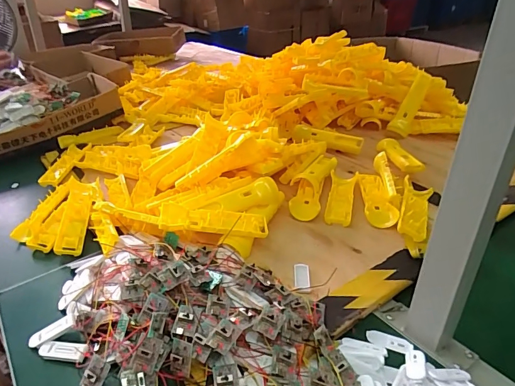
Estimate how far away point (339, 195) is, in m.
0.693
